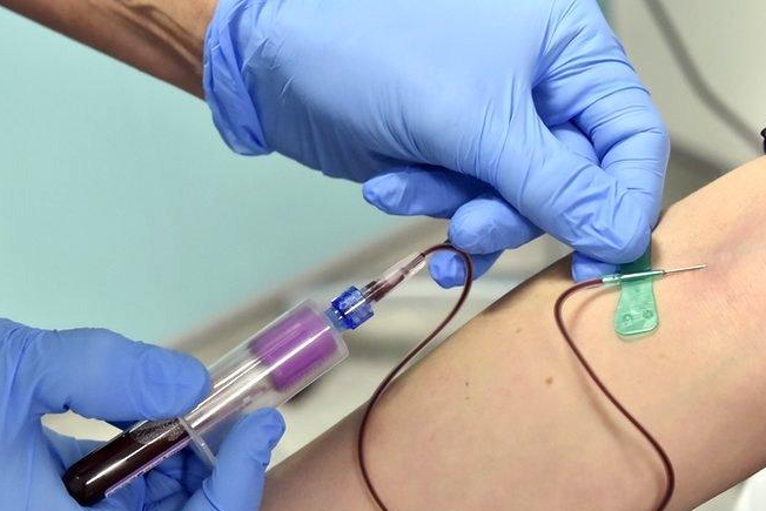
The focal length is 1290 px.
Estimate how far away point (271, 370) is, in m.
0.355
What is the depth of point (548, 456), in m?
0.339
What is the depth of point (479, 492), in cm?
34.3
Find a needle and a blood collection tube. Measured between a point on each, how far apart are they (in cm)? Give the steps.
Needle: at (647, 274), depth ≈ 34.0 cm
Blood collection tube: at (228, 395), depth ≈ 35.8 cm
Offset in the image plane ≈ 11.9 cm
Depth offset = 35.8 - 34.0 = 1.8 cm
Straight-line distance = √(offset in the image plane² + depth offset²) = √(11.9² + 1.8²) = 12.0 cm
